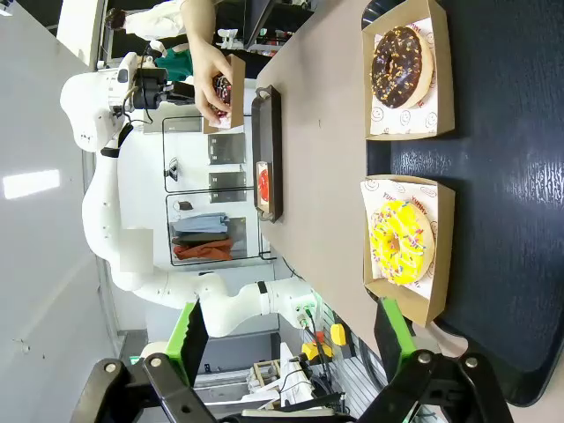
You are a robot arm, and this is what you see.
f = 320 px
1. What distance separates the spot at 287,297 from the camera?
Roughly 104.0 cm.
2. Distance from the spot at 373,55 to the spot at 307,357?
I get 91.7 cm.
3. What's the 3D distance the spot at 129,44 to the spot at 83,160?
Roughly 173.5 cm in a straight line.
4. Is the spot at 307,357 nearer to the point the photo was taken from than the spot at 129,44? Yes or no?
yes
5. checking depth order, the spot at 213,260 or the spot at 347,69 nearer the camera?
The spot at 347,69, it seems.
